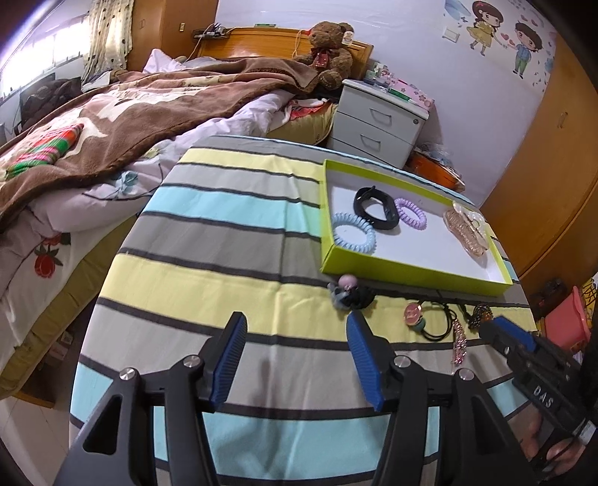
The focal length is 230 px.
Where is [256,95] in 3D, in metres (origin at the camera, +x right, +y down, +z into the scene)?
(-0.130, -0.532, 0.613)

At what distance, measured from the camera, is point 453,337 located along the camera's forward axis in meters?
0.182

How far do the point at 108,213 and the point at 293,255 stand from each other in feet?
1.178

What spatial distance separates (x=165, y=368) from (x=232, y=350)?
0.075m

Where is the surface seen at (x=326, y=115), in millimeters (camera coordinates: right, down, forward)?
(139, -652, 907)

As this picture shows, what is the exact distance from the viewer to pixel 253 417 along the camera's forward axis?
0.118 m

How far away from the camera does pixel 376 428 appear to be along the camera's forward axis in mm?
123

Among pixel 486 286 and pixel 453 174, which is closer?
pixel 486 286

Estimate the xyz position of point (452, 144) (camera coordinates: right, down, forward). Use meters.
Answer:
(0.961, -0.691, 1.041)

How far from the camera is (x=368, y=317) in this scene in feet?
0.591

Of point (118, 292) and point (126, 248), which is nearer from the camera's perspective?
point (118, 292)

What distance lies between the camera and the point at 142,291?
0.152 m

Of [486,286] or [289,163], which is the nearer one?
[486,286]

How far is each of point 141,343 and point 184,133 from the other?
486mm

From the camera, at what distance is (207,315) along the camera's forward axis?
0.155m

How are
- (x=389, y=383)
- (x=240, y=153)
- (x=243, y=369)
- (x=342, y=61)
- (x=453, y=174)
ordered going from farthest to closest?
(x=453, y=174) → (x=342, y=61) → (x=240, y=153) → (x=243, y=369) → (x=389, y=383)

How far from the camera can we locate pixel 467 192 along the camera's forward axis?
1.167m

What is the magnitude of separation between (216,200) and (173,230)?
0.059m

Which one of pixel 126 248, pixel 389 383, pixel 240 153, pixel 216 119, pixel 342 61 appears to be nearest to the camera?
pixel 389 383

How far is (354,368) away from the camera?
5.94 inches

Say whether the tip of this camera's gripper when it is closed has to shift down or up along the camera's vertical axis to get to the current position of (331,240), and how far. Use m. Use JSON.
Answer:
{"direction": "up", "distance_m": 0.048}

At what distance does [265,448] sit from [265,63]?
1264mm

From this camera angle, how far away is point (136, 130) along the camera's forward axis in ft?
1.269

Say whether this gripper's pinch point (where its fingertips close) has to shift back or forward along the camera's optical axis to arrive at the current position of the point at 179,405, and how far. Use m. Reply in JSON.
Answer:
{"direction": "back", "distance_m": 0.077}

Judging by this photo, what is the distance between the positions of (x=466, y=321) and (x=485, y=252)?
153 millimetres

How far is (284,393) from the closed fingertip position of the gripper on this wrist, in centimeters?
5.5

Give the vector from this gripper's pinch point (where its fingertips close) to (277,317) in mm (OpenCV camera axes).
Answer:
(-14, 9, 35)
